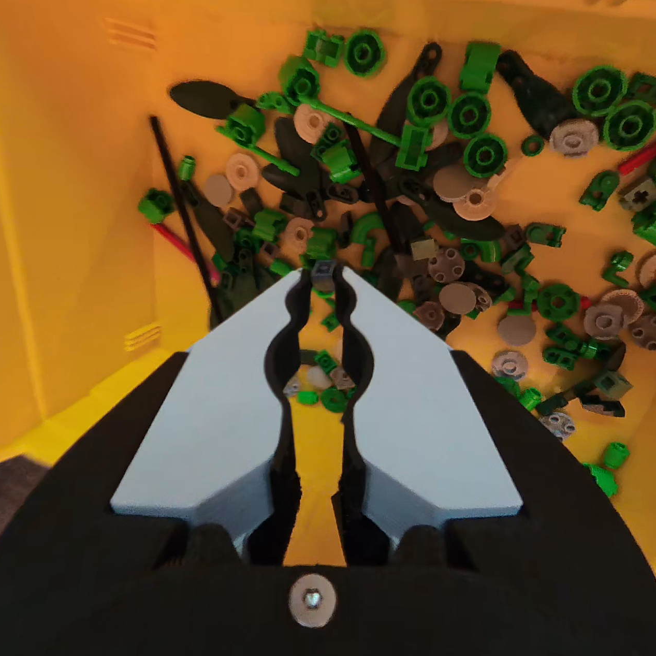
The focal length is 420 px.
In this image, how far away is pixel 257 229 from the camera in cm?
19.6

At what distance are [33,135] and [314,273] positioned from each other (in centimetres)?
12.4

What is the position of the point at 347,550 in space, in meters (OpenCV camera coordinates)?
(0.008, 0.091, 0.178)

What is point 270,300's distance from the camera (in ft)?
0.373

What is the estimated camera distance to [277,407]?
0.269ft

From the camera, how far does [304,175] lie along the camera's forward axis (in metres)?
0.187

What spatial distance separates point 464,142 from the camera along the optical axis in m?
0.165

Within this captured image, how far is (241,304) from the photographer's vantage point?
0.749ft

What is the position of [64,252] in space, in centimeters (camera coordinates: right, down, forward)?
(-12.0, -3.5, 18.7)

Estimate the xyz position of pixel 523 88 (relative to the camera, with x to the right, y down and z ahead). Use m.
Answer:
(0.071, -0.088, 0.148)

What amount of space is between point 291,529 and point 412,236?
0.450 ft

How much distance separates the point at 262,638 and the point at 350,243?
0.542 feet

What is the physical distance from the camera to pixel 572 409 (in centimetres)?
19.9

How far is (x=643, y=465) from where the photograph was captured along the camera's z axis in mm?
183

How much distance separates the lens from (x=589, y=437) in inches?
7.94

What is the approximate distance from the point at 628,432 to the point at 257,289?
0.619 feet
